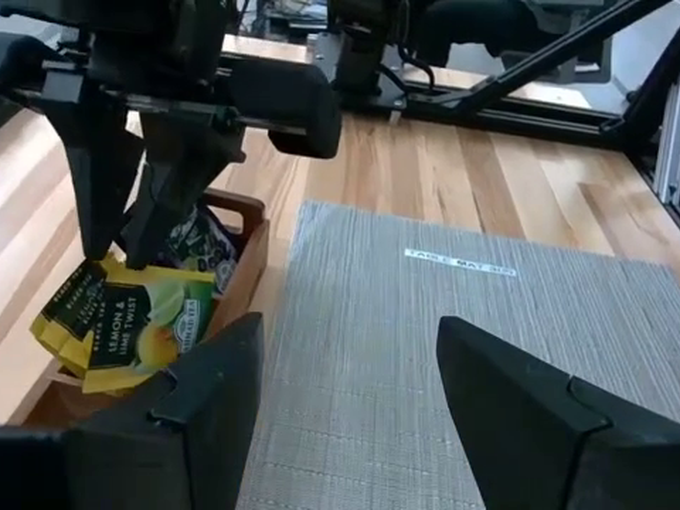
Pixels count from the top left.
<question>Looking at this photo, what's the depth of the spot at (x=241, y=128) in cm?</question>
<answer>22.1</answer>
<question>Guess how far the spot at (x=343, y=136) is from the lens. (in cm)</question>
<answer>55.1</answer>
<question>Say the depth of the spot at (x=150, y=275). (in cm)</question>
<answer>25.5</answer>
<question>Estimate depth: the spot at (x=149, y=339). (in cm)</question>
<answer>24.8</answer>
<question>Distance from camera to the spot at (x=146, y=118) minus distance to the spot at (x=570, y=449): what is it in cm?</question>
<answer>14.3</answer>
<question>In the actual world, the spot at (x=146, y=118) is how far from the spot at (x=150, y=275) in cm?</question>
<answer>9.1</answer>
